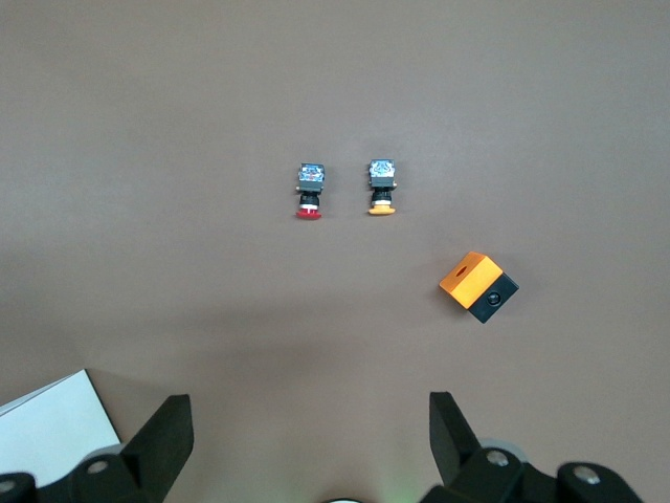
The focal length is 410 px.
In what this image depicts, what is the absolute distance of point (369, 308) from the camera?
635 mm

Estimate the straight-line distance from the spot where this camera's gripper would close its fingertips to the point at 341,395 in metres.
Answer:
0.516

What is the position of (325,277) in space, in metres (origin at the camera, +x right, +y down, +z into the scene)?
(-0.019, 0.037, 0.632)

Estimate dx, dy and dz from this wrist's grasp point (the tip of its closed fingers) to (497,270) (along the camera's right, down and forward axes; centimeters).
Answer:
(22.8, -3.6, 38.4)

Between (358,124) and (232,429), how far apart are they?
20.70 inches

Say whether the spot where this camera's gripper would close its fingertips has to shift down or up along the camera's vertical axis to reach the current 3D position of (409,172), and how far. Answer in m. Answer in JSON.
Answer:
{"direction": "up", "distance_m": 0.182}

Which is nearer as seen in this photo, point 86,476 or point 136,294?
point 86,476

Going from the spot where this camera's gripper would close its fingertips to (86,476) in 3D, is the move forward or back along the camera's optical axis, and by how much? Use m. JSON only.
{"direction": "back", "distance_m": 0.063}

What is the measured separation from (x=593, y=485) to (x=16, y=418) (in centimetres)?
64.2

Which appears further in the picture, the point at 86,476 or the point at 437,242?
the point at 437,242

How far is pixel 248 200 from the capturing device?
0.623m

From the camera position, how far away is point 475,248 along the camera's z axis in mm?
620

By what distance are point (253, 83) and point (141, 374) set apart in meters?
0.495

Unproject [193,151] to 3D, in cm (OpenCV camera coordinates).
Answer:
(-22.1, -15.6, 61.8)

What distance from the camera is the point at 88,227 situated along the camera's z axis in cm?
63.6

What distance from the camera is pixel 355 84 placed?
0.600 meters

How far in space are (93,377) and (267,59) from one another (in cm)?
57.8

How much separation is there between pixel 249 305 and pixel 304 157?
245 millimetres

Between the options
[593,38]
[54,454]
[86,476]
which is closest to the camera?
[86,476]

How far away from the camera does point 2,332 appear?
25.83 inches

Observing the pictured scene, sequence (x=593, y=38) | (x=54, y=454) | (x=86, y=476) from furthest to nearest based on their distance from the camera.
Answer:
(x=593, y=38) > (x=54, y=454) > (x=86, y=476)

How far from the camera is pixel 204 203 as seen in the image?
0.626m

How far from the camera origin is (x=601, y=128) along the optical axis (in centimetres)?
59.6

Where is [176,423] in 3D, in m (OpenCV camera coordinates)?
(-0.055, 0.059, 0.138)

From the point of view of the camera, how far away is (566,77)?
59.0 cm

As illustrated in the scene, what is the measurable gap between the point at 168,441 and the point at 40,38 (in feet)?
2.397
